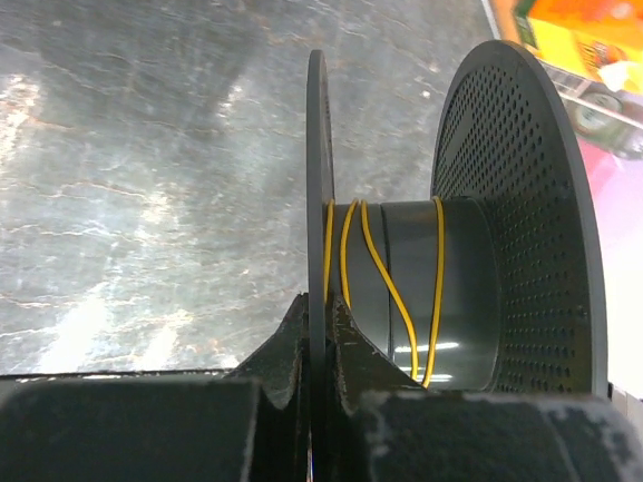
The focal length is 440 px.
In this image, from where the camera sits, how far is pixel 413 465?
0.097ft

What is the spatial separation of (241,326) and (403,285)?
1.031ft

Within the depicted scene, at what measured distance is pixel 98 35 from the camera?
0.22 meters

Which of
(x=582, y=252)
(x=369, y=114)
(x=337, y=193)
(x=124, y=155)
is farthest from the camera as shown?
(x=337, y=193)

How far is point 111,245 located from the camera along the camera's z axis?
0.29 metres

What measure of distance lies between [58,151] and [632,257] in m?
0.85

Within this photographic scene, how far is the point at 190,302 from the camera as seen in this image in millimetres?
376

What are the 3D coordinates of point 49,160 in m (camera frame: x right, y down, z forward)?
(-0.147, -0.043, 0.237)

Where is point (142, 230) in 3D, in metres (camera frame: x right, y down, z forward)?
(-0.124, -0.007, 0.302)

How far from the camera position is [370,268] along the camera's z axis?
16.4 centimetres

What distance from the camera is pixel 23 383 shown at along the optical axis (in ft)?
1.03

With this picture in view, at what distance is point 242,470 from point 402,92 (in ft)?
1.29

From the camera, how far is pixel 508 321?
0.14 metres

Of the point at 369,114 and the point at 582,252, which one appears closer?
the point at 582,252

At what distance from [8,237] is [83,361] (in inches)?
5.22

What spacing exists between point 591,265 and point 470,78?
0.324 feet

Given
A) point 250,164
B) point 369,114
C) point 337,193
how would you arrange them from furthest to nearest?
point 337,193 > point 369,114 > point 250,164

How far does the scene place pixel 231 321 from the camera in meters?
0.43

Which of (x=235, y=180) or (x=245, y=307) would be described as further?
(x=245, y=307)

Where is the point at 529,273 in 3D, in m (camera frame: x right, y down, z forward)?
(0.061, 0.010, 0.127)

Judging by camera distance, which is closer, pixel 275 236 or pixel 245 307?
pixel 275 236

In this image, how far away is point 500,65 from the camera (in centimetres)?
14.1

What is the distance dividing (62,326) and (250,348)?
0.701 feet
